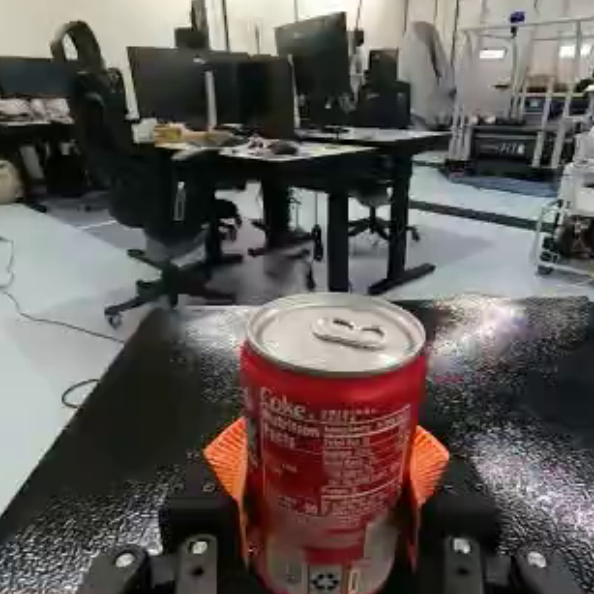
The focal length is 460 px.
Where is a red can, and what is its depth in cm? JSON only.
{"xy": [333, 360], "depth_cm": 12.8}
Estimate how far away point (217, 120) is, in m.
2.533
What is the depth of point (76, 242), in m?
3.424
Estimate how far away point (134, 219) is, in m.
1.916
